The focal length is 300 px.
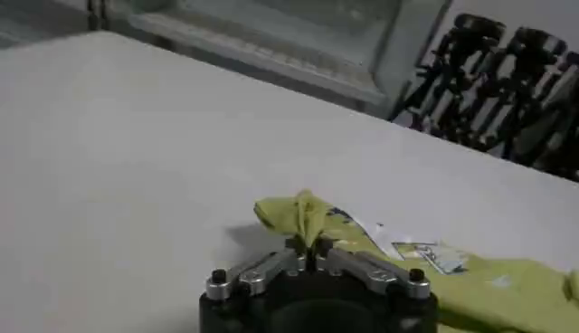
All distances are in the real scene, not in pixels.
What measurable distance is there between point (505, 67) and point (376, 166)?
113.6 cm

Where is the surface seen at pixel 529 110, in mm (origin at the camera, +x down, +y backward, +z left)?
(-269, -1337, -1081)

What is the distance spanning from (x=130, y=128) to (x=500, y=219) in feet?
1.644

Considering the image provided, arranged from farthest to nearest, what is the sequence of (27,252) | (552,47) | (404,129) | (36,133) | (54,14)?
(54,14)
(552,47)
(404,129)
(36,133)
(27,252)

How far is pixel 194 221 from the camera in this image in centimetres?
25.4

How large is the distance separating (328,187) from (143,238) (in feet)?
0.683

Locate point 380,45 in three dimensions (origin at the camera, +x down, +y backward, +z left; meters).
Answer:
(-0.541, -1.292, -0.391)

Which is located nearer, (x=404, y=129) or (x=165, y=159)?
(x=165, y=159)

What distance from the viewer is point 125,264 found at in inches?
8.00

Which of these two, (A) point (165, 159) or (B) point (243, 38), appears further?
(B) point (243, 38)

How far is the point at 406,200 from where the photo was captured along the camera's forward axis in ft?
1.272

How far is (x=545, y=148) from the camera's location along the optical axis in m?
1.223

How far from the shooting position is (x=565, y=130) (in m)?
1.256

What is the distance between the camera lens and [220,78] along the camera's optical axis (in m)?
0.553

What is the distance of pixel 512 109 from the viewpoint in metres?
1.275

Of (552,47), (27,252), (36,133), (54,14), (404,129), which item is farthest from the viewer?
(54,14)

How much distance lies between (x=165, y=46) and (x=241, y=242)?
1.334 m

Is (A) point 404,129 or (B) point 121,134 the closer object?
(B) point 121,134

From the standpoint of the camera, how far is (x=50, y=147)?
0.897 ft

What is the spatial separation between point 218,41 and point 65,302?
1.004 m

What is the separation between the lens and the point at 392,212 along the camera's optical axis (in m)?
0.353

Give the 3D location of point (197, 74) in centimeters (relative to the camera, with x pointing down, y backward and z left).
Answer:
(-17.2, -53.5, 16.7)

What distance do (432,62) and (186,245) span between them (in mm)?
1328
